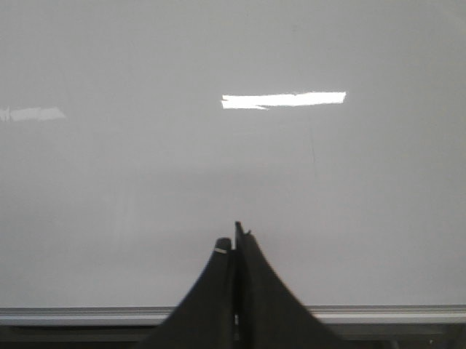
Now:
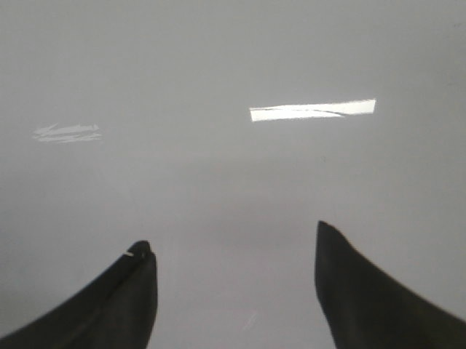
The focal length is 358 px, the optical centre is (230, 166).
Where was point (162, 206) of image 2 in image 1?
[97, 87]
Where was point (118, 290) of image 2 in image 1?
on the gripper
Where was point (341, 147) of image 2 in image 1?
[312, 14]
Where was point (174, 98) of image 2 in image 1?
out of view
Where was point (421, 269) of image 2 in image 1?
[397, 159]
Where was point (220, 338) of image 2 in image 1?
[167, 247]
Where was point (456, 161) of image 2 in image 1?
[439, 32]
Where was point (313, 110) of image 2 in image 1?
out of view
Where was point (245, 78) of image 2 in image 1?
out of view
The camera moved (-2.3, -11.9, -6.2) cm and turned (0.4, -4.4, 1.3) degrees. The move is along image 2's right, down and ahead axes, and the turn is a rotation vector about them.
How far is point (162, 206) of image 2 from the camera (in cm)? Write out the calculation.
Match in image 1: (97, 87)
Lens distortion: small
Corrected for the turn = (97, 87) rotated by (-0.4, 4.4, -1.3) degrees = (126, 94)
Disparity in y = 94 - 206 = -112 px
Pixels from centre = 94 - 166 = -72 px
Depth = (focal length × move down - pixels from centre × move ahead) / disparity = (358 × (-11.9) - (-72) × (-6.2)) / (-112) = (-4260.2 - 446.4) / (-112) = -4706.6 / (-112) = 42.0 cm
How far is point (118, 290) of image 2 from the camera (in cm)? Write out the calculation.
Match in image 1: it moves with the camera, so can't triangulate
Depth ≈ 8.4 cm
